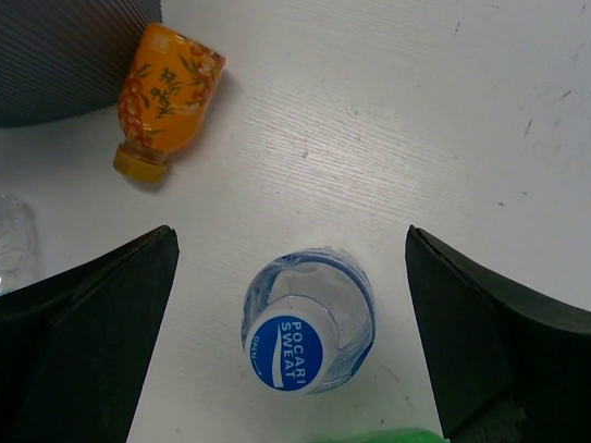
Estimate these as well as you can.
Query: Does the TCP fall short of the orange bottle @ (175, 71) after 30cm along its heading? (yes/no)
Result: no
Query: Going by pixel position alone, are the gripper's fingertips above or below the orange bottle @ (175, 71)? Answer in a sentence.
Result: In the picture, the gripper's fingertips are below the orange bottle @ (175, 71).
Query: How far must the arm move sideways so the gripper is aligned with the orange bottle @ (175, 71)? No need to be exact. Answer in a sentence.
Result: To line the gripper up with the orange bottle @ (175, 71), it needs to move 9cm to the left.
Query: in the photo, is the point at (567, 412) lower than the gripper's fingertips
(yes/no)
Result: Yes.
